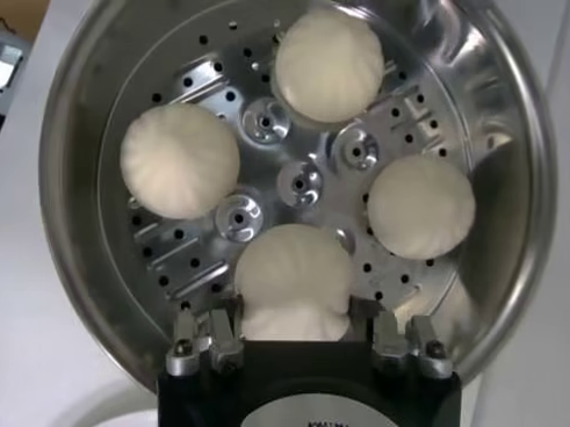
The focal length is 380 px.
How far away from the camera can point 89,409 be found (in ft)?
1.253

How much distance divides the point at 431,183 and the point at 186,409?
0.661ft

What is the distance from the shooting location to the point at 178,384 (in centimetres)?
13.8

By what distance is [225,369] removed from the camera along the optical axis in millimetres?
145

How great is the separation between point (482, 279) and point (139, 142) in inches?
9.64

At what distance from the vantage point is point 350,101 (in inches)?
10.19

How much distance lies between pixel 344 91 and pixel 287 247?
11.1 centimetres

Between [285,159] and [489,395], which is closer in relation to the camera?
[285,159]

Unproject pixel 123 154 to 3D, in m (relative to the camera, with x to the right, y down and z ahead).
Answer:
(-0.101, -0.037, 0.235)

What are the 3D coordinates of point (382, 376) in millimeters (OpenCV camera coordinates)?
(37, 62, 143)

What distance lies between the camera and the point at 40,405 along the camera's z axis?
374mm

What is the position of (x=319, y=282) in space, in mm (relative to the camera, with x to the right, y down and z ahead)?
(21, 42, 231)

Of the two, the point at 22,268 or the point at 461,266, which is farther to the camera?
the point at 22,268

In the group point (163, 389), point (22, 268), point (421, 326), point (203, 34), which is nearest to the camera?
point (163, 389)

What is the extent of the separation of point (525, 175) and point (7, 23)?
4.440 feet

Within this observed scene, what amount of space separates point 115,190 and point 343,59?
17.5cm

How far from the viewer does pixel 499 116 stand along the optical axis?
260mm

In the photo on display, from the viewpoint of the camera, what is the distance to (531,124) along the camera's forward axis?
0.789 ft

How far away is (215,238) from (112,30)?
0.142 m

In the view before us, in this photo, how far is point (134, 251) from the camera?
0.842ft

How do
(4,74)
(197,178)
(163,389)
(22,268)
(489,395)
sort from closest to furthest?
(163,389), (197,178), (22,268), (489,395), (4,74)

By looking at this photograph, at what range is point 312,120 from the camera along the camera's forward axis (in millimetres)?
281

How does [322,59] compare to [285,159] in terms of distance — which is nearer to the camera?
[322,59]
